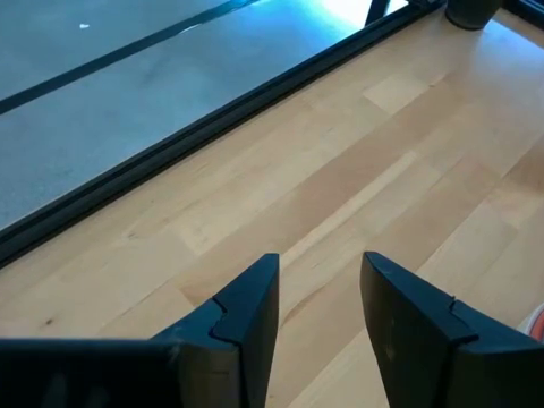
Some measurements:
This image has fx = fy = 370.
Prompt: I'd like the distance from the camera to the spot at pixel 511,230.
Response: 0.367 meters.

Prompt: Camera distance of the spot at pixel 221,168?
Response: 0.384 meters.

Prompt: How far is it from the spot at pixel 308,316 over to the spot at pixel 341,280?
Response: 0.045 meters.

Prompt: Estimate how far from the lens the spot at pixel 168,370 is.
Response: 0.035 meters.

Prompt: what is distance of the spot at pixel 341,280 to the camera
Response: 0.330 meters.

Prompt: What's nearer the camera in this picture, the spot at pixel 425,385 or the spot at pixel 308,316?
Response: The spot at pixel 425,385.

